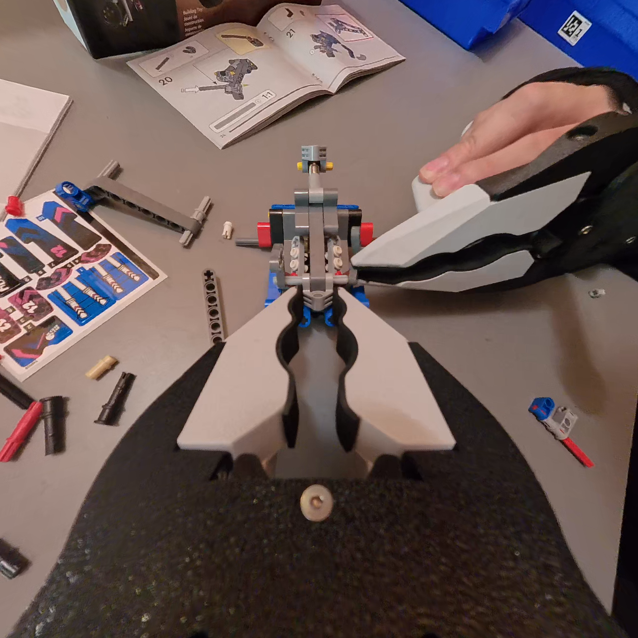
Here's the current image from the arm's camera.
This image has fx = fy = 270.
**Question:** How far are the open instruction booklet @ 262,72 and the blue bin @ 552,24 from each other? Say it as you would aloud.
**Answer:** Twenty-six inches

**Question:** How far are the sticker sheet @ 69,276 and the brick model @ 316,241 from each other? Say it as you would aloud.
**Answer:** Five inches

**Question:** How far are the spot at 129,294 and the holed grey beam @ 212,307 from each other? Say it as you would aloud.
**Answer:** Two inches

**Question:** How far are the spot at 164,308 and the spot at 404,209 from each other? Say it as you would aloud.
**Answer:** Eight inches

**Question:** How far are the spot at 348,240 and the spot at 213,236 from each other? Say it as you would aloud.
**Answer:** Three inches

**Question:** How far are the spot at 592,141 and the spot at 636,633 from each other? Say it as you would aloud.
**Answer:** Ten inches

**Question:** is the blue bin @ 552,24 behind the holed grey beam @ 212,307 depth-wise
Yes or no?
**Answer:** Yes

